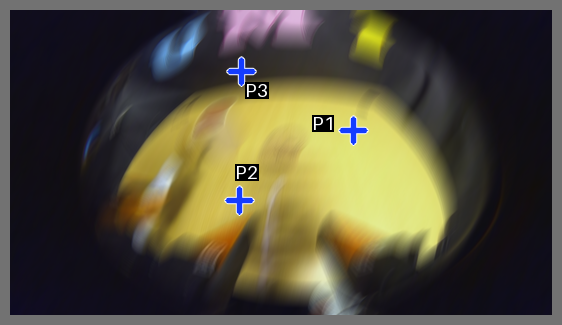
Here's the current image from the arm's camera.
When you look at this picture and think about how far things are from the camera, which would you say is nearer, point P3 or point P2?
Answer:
point P2
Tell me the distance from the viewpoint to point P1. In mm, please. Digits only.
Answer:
322
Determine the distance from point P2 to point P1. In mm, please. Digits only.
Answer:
337
